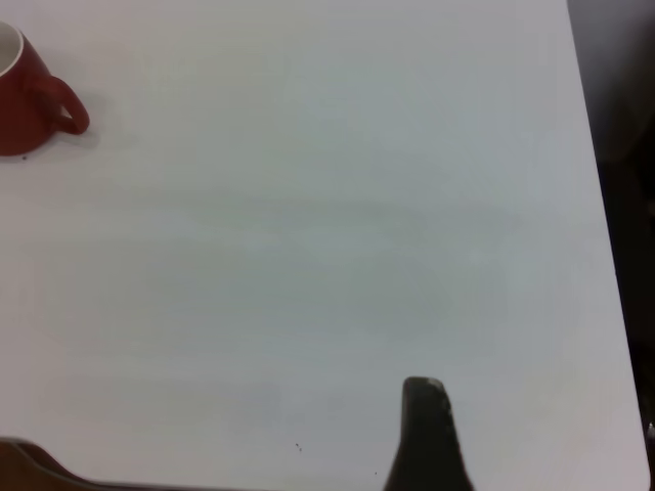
<question>I'd like the distance from the camera to the spot at pixel (x=549, y=304). Reply in plain English.</question>
<answer>It's 20.3 inches away.</answer>
<question>Estimate the true distance between the spot at pixel (x=376, y=181) and the spot at pixel (x=365, y=273). Reply in plain English.</question>
<answer>approx 3.8 inches</answer>
<question>Can you tell how far the spot at pixel (x=365, y=273) is from the camera? Reply in plain English.</question>
<answer>It's about 20.7 inches away.</answer>
<question>Taking depth into account, what's the distance between the spot at pixel (x=520, y=181) and the spot at pixel (x=308, y=139)? Reply in plain English.</question>
<answer>Best guess: 7.9 inches.</answer>
<question>Of the two, the spot at pixel (x=505, y=356) and the spot at pixel (x=308, y=139), which is closest to the camera? Reply in plain English.</question>
<answer>The spot at pixel (x=505, y=356), it seems.</answer>
<question>Looking at this photo, what's the depth of the spot at pixel (x=520, y=181)? Reply in plain English.</question>
<answer>Close to 22.6 inches.</answer>
<question>Estimate the distance between the camera and the spot at pixel (x=376, y=181). Reply in plain English.</question>
<answer>I'd estimate 22.5 inches.</answer>
<question>Report the depth value at the spot at pixel (x=169, y=426). Reply in plain English.</question>
<answer>Roughly 18.2 inches from the viewpoint.</answer>
